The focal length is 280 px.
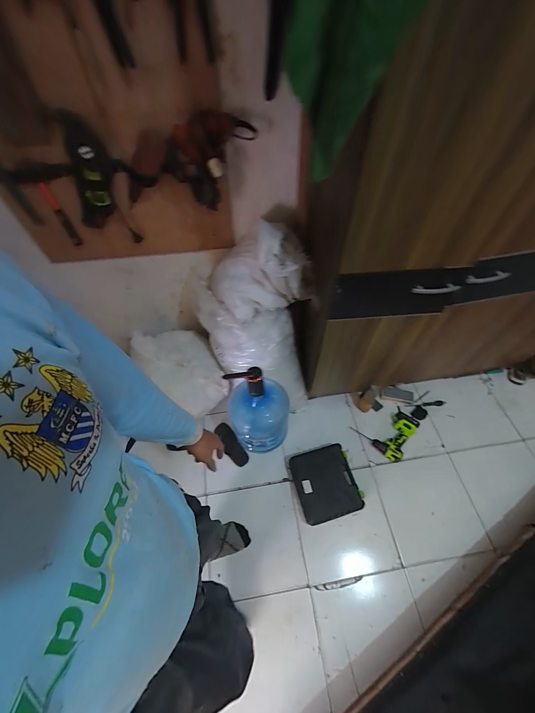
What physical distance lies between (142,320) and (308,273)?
0.793 meters

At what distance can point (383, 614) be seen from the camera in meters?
1.044

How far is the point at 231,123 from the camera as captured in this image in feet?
2.401

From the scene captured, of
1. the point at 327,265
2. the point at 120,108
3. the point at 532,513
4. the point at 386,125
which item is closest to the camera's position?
the point at 386,125

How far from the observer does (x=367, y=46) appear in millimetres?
391

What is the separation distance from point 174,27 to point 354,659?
1.888 metres

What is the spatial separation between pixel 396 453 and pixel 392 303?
0.776 metres

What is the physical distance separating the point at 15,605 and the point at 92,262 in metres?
1.117

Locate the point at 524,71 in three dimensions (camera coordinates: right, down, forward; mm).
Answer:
(449, -497, 491)

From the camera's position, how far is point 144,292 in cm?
127.7

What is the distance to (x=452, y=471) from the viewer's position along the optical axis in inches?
52.09

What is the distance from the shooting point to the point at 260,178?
0.981 m

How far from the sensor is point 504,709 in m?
0.737

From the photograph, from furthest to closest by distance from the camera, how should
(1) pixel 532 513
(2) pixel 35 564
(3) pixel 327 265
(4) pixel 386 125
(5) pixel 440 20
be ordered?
(1) pixel 532 513
(3) pixel 327 265
(4) pixel 386 125
(5) pixel 440 20
(2) pixel 35 564

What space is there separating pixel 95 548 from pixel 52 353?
15.2 cm

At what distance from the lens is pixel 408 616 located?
1.034 meters

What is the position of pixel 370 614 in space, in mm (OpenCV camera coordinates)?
(384, 959, 1047)

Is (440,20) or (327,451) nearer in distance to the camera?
(440,20)

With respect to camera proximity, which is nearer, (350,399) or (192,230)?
(192,230)

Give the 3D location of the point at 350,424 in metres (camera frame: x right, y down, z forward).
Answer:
(0.421, 0.346, 1.428)

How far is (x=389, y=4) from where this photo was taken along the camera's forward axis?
0.332m

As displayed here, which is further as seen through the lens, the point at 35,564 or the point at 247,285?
the point at 247,285

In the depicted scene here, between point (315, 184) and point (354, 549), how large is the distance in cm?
136.5
